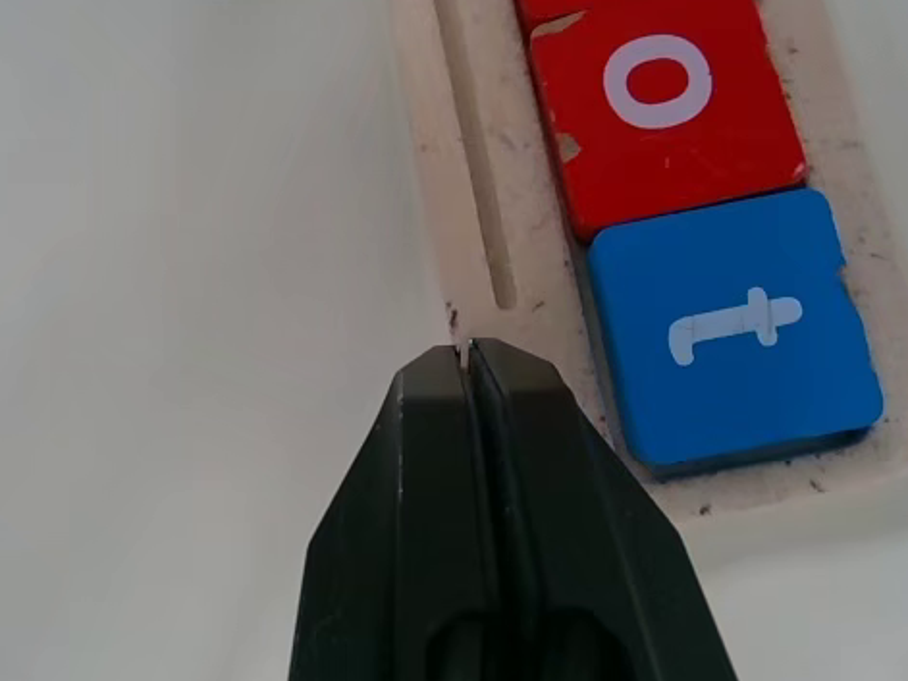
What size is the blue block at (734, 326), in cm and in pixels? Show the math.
Real size ~ 3.2 cm
Edge pixels: (709, 208), (762, 457)
Apparent size = sqrt((762 - 709)**2 + (457 - 208)**2) = 255 px
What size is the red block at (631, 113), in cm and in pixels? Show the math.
Real size ~ 3.1 cm
Edge pixels: (551, 135), (776, 75)
Apparent size = sqrt((776 - 551)**2 + (135 - 75)**2) = 233 px
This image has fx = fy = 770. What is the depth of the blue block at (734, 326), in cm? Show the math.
Depth = focal length * real size / apparent size = 770 * 3.2 / 255 = 9.7 cm
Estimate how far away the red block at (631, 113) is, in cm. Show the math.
Depth = focal length * real size / apparent size = 770 * 3.1 / 233 = 10.2 cm
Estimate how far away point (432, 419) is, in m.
0.073
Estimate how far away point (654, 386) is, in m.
0.096
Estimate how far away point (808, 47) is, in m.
0.111
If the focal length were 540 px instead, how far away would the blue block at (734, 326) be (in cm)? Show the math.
Depth = focal length * real size / apparent size = 540 * 3.2 / 255 = 6.8 cm
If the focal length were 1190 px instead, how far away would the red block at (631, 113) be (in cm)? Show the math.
Depth = focal length * real size / apparent size = 1190 * 3.1 / 233 = 15.8 cm
